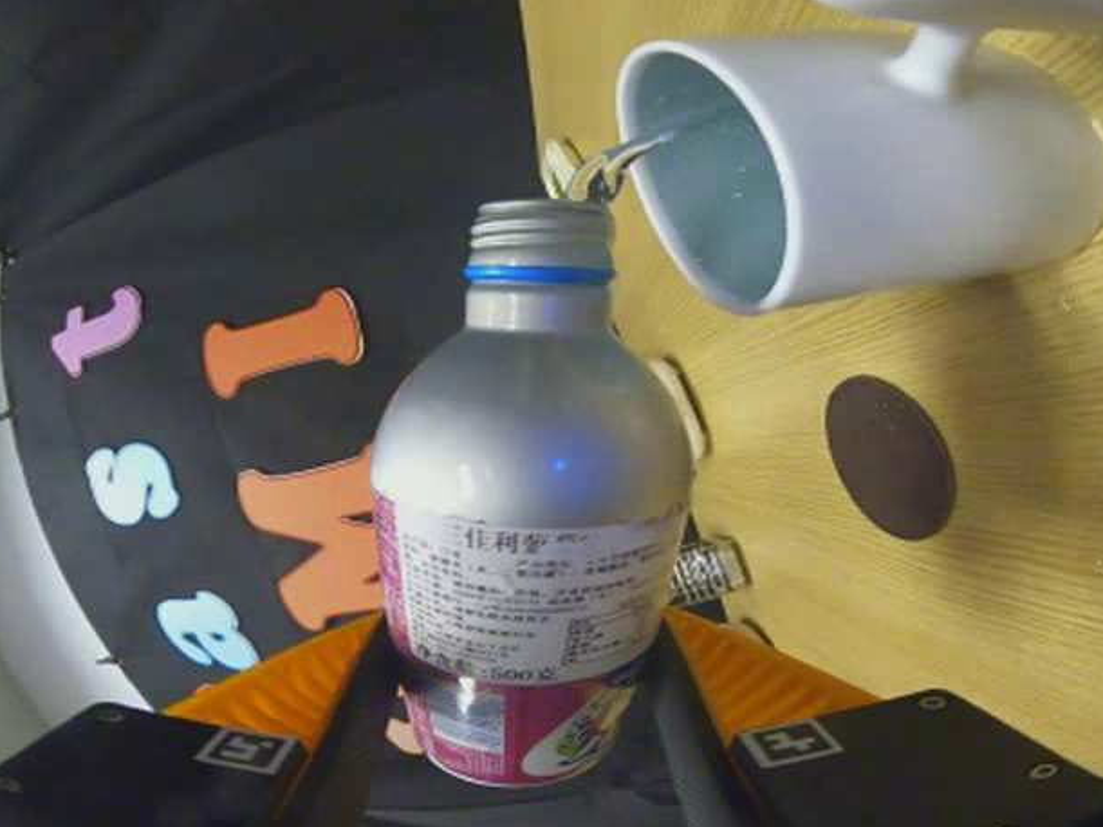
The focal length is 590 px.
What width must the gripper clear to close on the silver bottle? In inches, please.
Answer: 2.2 in
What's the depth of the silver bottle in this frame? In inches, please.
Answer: 3.6 in
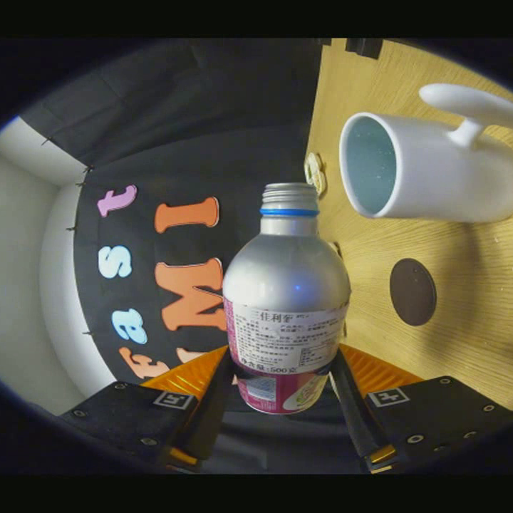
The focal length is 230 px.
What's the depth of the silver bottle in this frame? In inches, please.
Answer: 3.6 in
